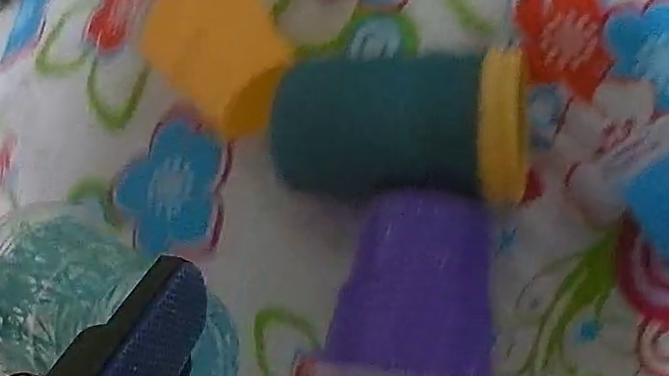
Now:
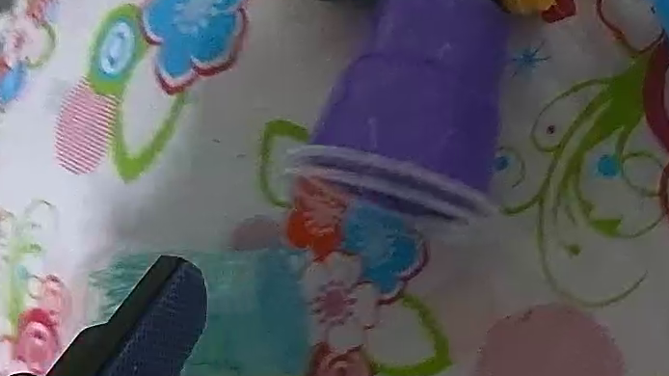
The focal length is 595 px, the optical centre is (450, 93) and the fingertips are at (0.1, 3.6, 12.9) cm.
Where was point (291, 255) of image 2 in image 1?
out of view
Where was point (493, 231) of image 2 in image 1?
out of view
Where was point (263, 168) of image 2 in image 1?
[260, 353]
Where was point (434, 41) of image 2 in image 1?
[427, 255]
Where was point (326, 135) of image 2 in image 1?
[334, 349]
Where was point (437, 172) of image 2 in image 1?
out of view
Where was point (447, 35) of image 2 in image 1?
[439, 246]
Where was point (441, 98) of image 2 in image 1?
[439, 305]
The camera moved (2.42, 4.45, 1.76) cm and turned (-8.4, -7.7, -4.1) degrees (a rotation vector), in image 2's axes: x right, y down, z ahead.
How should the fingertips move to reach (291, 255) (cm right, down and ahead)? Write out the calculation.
Match in image 1: out of view, so can't triangulate
Depth ≈ 24.7 cm
Right of the camera ≈ -6.9 cm
Down from the camera ≈ 7.1 cm
Offset = (right, down, depth) - fingertips = (-6.9, 7.1, 24.7) - (0.1, 3.6, 12.9) = (-7.0, 3.5, 11.8) cm
Between the fingers? no
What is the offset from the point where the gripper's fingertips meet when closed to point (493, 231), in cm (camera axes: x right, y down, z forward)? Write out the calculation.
Match in image 1: out of view, so can't triangulate
Depth ≈ 22.6 cm
Right of the camera ≈ 1.7 cm
Down from the camera ≈ 5.4 cm
Offset = (right, down, depth) - fingertips = (1.7, 5.4, 22.6) - (0.1, 3.6, 12.9) = (1.6, 1.8, 9.7) cm
Between the fingers? no
